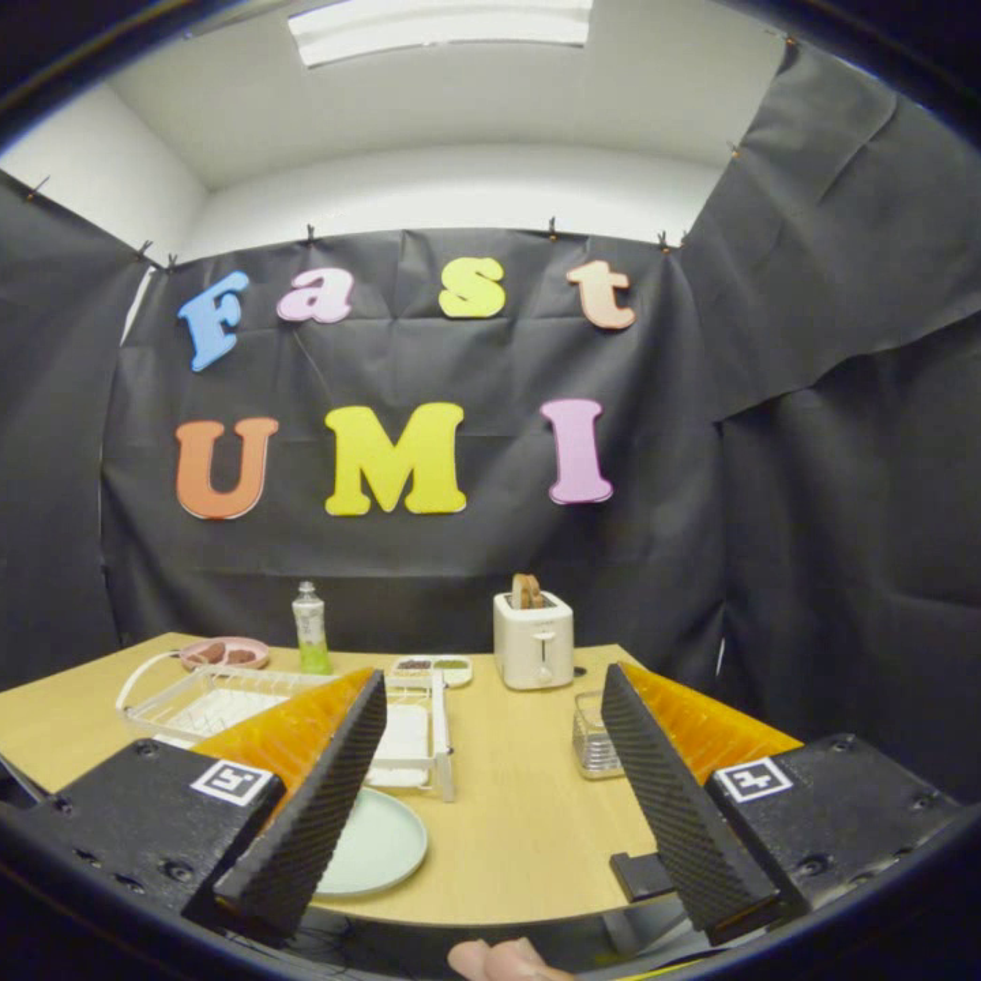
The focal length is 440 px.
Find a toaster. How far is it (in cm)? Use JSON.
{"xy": [532, 631], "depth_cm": 71.8}
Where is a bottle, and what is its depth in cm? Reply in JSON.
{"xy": [307, 608], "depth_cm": 75.3}
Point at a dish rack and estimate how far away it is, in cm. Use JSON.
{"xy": [222, 692], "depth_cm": 55.4}
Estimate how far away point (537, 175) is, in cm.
128.2
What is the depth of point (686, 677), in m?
1.107
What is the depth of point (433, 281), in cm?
116.9
